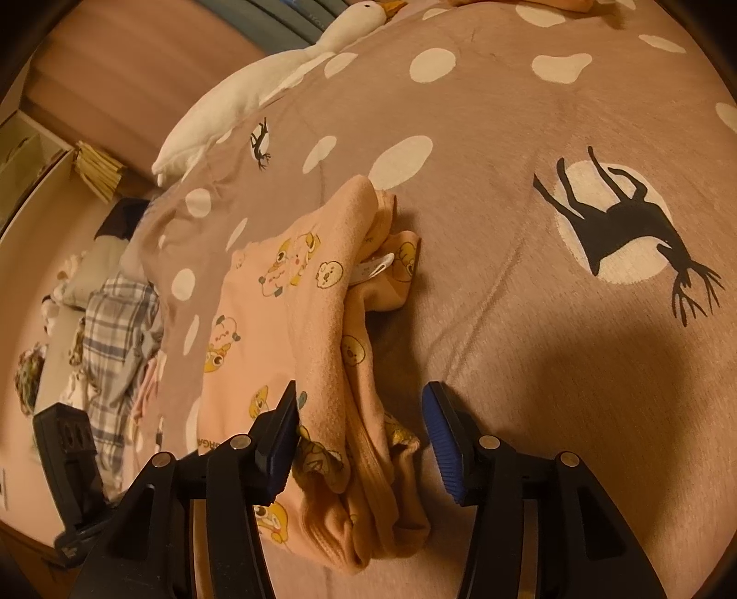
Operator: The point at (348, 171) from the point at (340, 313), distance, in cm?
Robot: ~19.4 centimeters.
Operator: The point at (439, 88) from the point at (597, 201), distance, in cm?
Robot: ~22.5 centimeters.
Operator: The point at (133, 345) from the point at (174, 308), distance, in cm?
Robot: ~18.4 centimeters.
